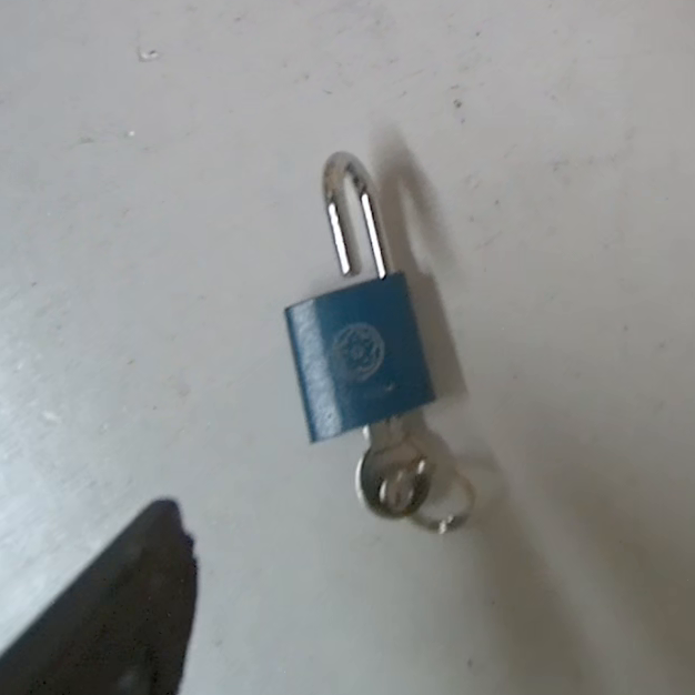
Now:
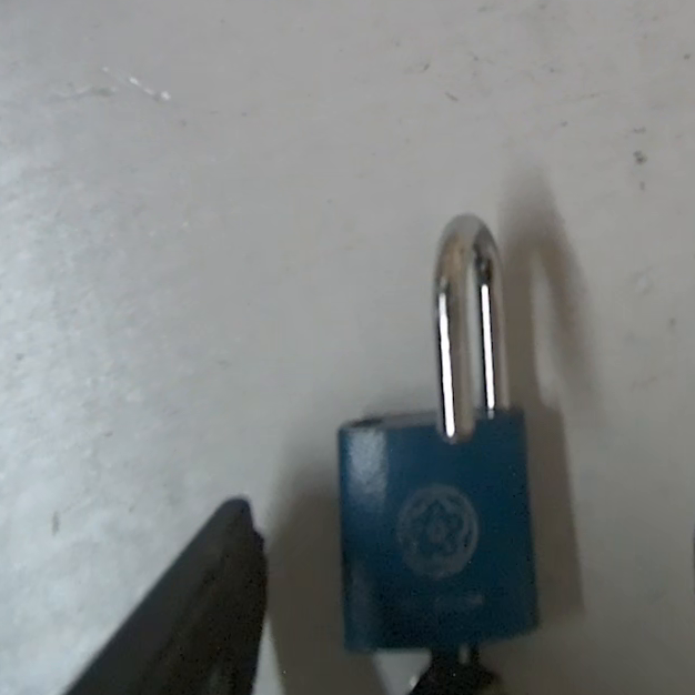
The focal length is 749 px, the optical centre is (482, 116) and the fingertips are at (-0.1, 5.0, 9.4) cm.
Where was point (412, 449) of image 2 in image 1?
[333, 306]
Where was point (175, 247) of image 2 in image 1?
[155, 230]
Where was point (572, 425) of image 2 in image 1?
[441, 281]
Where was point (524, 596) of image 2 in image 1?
[421, 381]
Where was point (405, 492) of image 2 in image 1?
[333, 332]
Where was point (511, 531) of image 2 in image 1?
[405, 341]
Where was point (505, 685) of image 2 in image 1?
[420, 444]
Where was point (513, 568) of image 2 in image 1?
[411, 364]
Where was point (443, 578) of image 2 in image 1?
[366, 380]
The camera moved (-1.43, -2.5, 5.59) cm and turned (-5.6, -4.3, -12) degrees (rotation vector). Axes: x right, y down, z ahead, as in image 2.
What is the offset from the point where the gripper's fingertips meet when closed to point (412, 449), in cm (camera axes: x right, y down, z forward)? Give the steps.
Match in image 1: (333, 306)
Lens distortion: small
With the camera's turn undone = (333, 306) rotated by (5.6, 4.3, 12) degrees = (365, 200)
Parallax in y = 200 - 449 = -249 px
Pixels from centre = 200 - 116 = 84 px
Depth = (focal length · move down - pixels from centre · move ahead) / parallax = (749 · (-2.5) - 84 · 5.59) / (-249) = (-1872.5 - 469.56) / (-249) = -2342.06 / (-249) = 9.4 cm
Right of the camera ≈ -0.9 cm
Down from the camera ≈ 3.9 cm
From the fingertips = (right, down, depth) - fingertips = (-0.9, 3.9, 9.4) - (-0.1, 5.0, 9.4) = (-0.8, -1.1, 0.0) cm
Between the fingers? maybe
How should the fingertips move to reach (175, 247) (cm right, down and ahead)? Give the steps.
Match in image 1: (155, 230)
Lens distortion: small
With the camera's turn undone = (155, 230) rotated by (5.6, 4.3, 12) degrees = (213, 92)
Parallax in y = 92 - 247 = -155 px
Pixels from centre = 92 - 116 = -24 px
Depth = (focal length · move down - pixels from centre · move ahead) / parallax = (749 · (-2.5) - (-24) · 5.59) / (-155) = (-1872.5 - (-134.16)) / (-155) = -1738.34 / (-155) = 11.2 cm
Right of the camera ≈ -4.6 cm
Down from the camera ≈ 1.8 cm
From the fingertips = (right, down, depth) - fingertips = (-4.6, 1.8, 11.2) - (-0.1, 5.0, 9.4) = (-4.5, -3.2, 1.8) cm
Between the fingers? no
